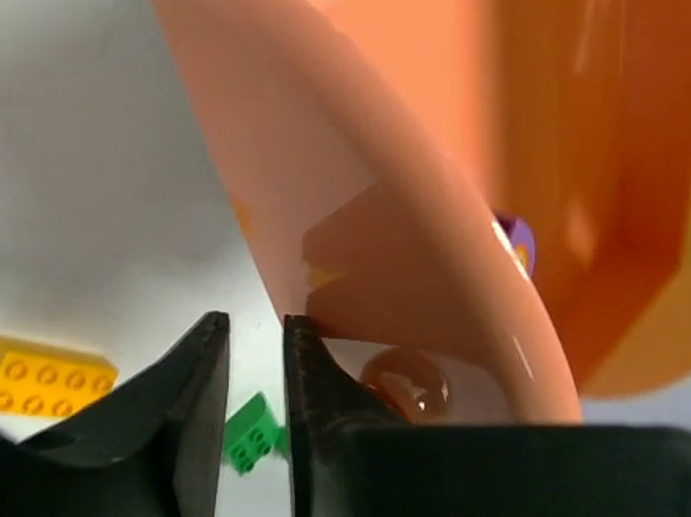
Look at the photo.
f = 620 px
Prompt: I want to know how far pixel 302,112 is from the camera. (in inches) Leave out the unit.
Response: 3.8

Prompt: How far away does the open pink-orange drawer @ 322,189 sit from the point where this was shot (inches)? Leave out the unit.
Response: 4.2

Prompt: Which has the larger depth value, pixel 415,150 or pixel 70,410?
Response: pixel 70,410

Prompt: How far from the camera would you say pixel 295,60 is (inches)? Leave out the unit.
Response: 3.6

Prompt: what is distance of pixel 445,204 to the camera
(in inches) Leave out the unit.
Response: 3.7

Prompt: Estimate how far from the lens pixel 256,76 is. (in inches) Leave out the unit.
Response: 3.9

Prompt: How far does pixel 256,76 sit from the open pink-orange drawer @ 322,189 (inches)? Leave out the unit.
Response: 0.9

